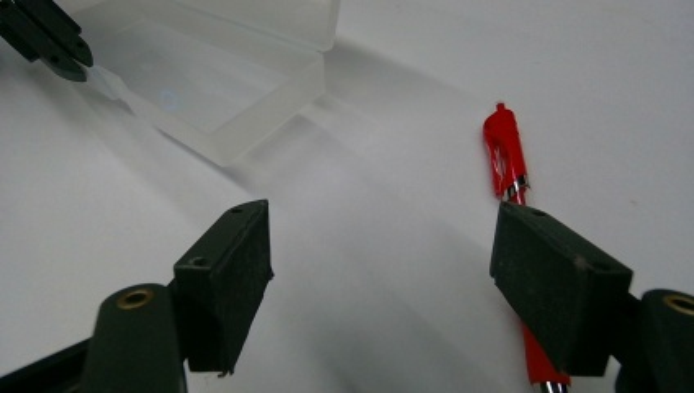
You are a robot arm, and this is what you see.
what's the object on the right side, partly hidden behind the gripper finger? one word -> pen
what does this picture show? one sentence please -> a gripper's dark jaws are open above a white surface with a red pen and an open, see-through plastic case on it.
Quick one: depth of the pen seen at (x=513, y=176)? Round it. Tell me briefly. -> Somewhere near 15 centimetres.
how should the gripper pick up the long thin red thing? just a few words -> grip it across the middle, gently
